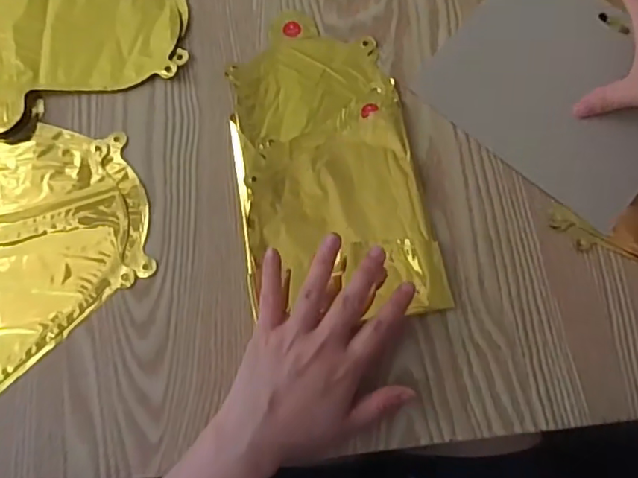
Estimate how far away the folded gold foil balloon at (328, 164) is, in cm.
45.5
